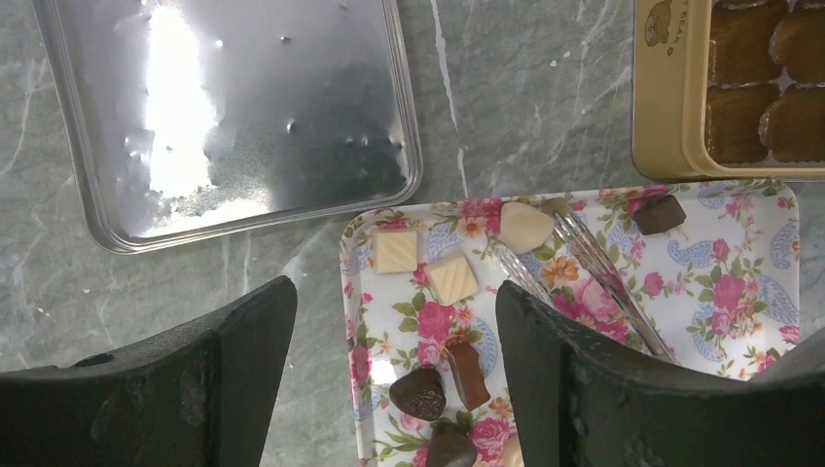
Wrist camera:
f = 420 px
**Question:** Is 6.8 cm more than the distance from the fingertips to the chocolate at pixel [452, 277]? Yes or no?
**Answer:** No.

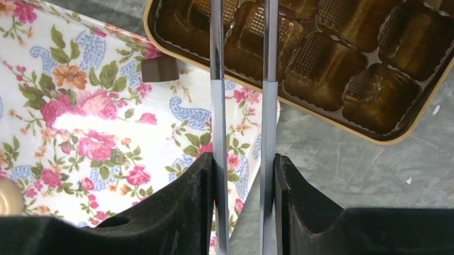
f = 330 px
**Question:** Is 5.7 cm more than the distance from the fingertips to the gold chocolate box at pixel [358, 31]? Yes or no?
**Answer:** No.

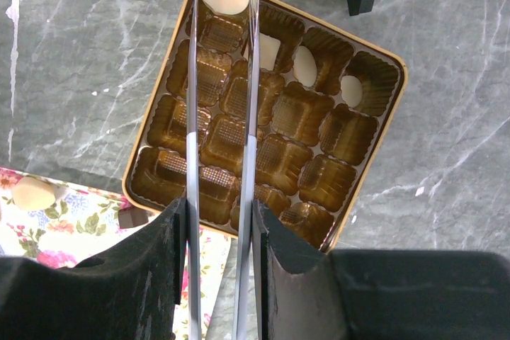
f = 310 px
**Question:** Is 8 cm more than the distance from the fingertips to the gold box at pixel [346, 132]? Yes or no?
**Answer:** No.

